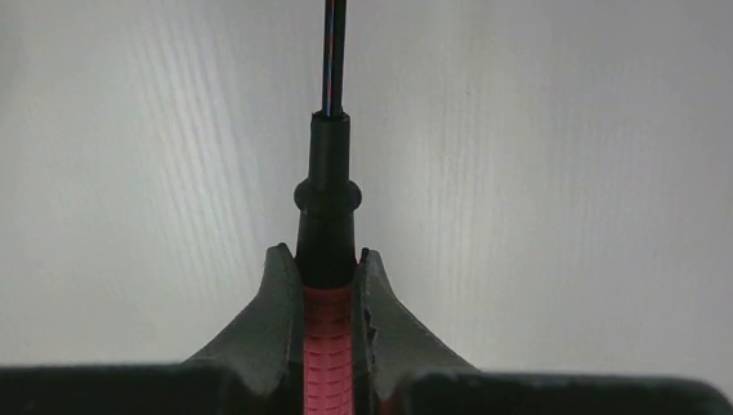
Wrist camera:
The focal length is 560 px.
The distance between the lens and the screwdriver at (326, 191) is 0.125 metres.
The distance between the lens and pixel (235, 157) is 0.249 metres.
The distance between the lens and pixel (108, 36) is 0.227 metres.
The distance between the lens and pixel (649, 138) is 0.242 metres.
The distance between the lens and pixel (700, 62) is 0.228 metres.
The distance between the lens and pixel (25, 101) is 0.239 metres.
